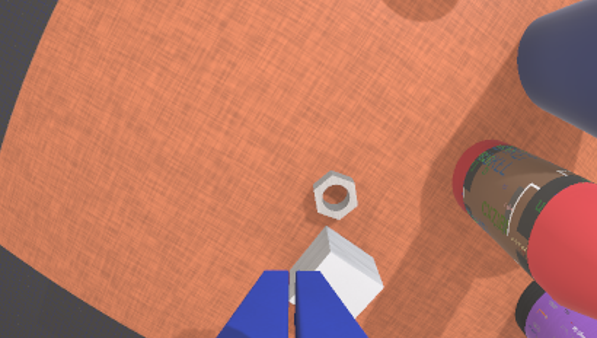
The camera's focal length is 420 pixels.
<question>What's the camera's distance to the nut at (335,207)? [millimetres]</question>
<answer>200 millimeters</answer>
<question>What's the camera's distance to the spot at pixel (293,95)? [millimetres]</question>
<answer>192 millimeters</answer>
<question>What's the camera's distance to the block at (341,270)? [millimetres]</question>
<answer>180 millimeters</answer>
<question>What's the camera's distance to the spot at pixel (370,59)? [millimetres]</question>
<answer>188 millimeters</answer>
<question>What's the camera's distance to the spot at pixel (422,290)? [millimetres]</question>
<answer>217 millimeters</answer>
<question>What's the camera's distance to the bottle at (583,246)? [millimetres]</question>
<answer>101 millimeters</answer>
<question>how far apart the spot at pixel (293,95) and the block at (341,270)
[millimetres]</question>
<answer>83 millimeters</answer>
